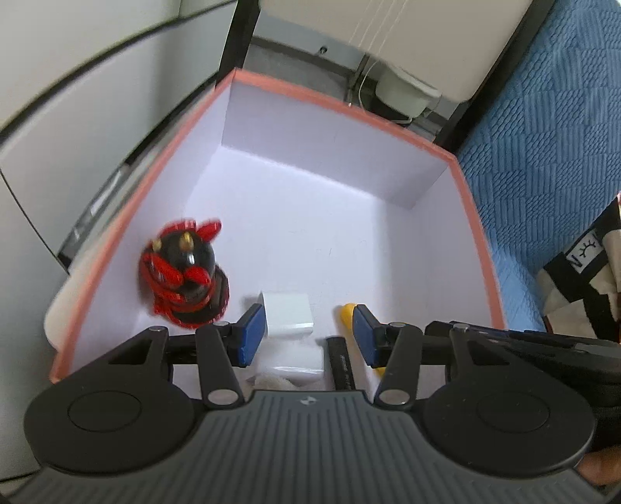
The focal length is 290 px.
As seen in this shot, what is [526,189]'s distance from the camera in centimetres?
37.1

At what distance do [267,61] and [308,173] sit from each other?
4.685 ft

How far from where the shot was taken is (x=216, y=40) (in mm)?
519

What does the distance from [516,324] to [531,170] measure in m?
0.26

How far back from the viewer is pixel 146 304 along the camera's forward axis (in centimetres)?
22.6

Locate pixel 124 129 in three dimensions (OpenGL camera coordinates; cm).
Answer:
(-29.7, 18.3, -37.4)

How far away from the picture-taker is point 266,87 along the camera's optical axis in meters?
0.30

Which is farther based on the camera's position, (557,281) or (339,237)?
(557,281)

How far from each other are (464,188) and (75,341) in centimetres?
39.2

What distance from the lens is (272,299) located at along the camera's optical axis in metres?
0.26

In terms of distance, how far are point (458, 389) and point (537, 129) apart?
1.368ft

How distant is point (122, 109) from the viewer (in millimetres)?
341

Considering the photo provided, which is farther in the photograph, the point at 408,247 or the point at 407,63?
the point at 408,247

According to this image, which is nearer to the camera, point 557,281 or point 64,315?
point 64,315

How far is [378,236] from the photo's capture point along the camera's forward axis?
15.09 inches

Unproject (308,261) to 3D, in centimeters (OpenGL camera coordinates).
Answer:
(-0.1, -2.0, -32.4)

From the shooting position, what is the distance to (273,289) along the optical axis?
29.2cm

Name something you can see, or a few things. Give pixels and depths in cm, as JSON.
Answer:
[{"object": "white charger", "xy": [289, 316], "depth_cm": 24.9}]
